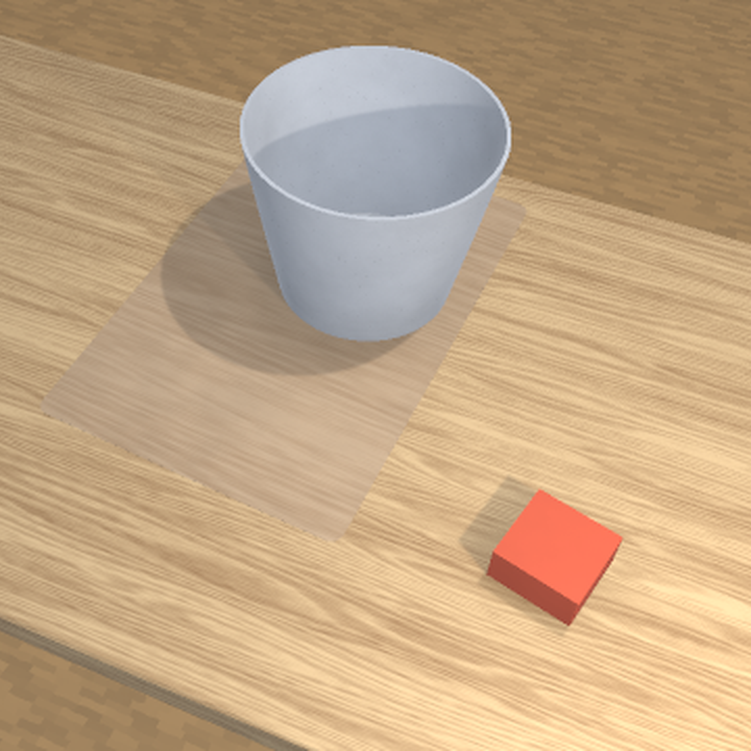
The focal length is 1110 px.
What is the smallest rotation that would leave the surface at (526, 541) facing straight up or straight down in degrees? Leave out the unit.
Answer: 0
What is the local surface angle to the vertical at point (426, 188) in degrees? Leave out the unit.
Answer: 10
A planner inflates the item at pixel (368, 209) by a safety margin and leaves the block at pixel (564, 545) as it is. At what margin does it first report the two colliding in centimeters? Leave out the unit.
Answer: 18
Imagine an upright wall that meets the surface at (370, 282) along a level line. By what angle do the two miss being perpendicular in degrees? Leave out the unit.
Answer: 80
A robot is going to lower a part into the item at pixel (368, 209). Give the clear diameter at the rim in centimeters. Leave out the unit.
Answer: 20
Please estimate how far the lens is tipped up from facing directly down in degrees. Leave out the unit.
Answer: 39
